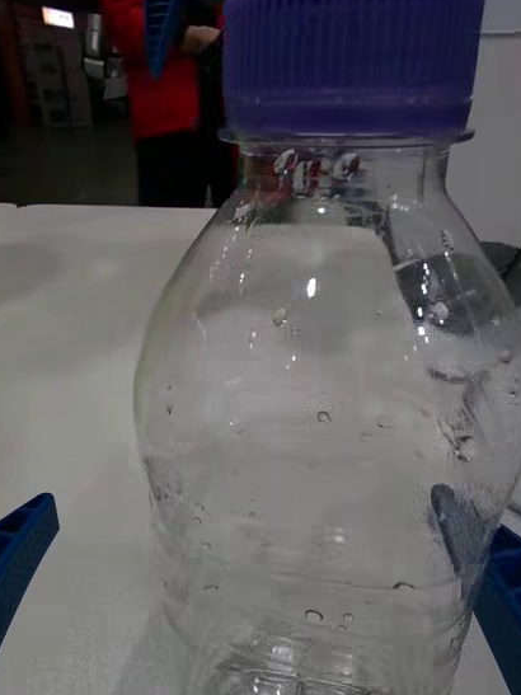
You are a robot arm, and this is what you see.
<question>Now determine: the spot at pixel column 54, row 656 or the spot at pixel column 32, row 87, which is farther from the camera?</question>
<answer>spot at pixel column 32, row 87</answer>
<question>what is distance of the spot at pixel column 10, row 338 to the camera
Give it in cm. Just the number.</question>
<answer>42.2</answer>
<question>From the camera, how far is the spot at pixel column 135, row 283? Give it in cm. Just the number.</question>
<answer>53.3</answer>
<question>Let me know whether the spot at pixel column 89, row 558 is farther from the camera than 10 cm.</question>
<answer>Yes.</answer>
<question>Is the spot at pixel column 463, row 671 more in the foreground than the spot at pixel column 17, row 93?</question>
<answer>Yes.</answer>
